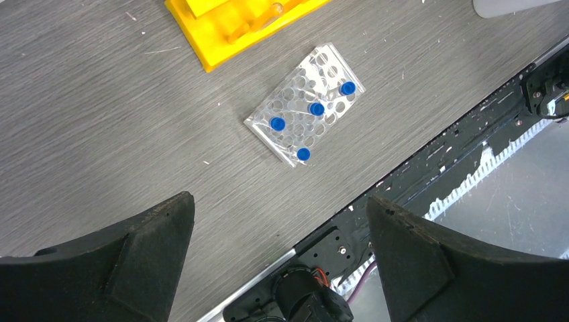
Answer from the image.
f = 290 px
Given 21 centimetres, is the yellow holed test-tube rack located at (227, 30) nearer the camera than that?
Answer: no
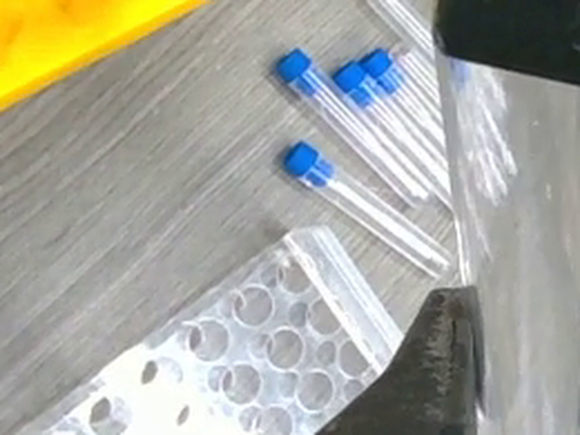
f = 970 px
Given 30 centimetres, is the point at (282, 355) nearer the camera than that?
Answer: no
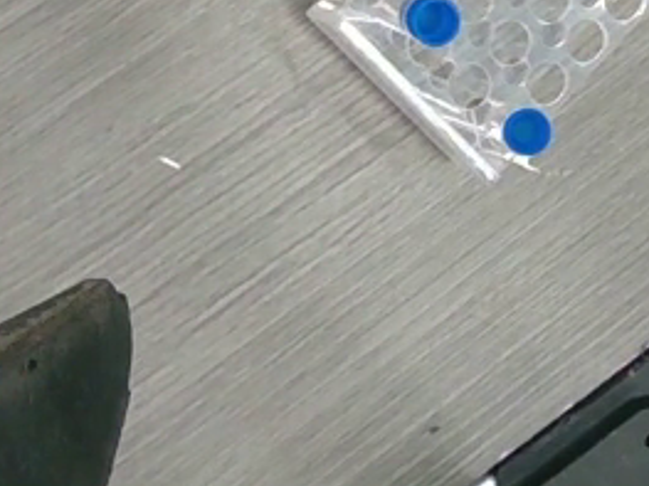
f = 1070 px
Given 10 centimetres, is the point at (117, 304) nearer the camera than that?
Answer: no
